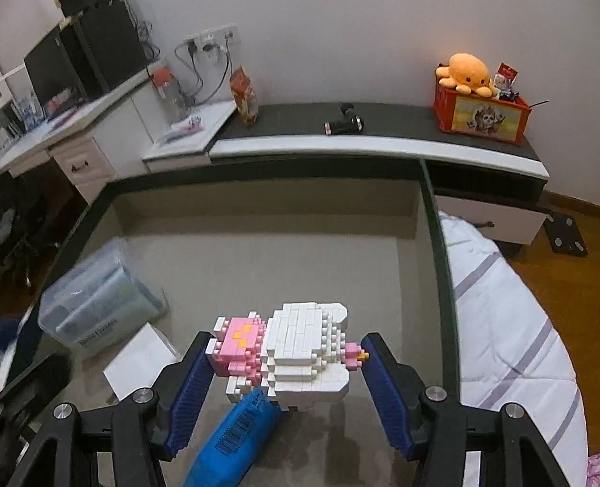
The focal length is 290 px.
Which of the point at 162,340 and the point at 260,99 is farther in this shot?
the point at 260,99

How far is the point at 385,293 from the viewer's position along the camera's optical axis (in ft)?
0.60

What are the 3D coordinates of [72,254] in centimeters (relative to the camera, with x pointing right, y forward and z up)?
(-19.5, 19.6, -0.5)

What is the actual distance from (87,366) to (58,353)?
3.1cm

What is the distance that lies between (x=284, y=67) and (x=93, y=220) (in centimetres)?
103.9

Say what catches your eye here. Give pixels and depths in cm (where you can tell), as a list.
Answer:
- clear plastic box [99,296]
- blue packet [231,447]: 11.8 cm
- orange plush [467,73]: 68.5 cm
- white plug charger [141,362]: 14.8 cm
- low cabinet [378,145]: 83.4 cm
- white desk [56,140]: 74.3 cm

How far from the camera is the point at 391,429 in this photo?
0.07 meters

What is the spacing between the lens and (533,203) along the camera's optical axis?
773 millimetres

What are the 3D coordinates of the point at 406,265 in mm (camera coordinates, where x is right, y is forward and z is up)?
(74, 192, -14)

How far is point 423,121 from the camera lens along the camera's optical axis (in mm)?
911

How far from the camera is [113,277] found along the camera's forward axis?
0.16m

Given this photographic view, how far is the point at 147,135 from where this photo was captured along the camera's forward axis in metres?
1.01

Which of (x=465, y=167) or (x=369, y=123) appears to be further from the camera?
(x=369, y=123)

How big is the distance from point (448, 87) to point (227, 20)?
83.2 cm

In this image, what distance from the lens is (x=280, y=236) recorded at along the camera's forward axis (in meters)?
0.23

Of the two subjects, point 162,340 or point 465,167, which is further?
point 465,167

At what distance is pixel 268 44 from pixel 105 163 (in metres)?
0.74

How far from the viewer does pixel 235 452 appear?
0.385 feet
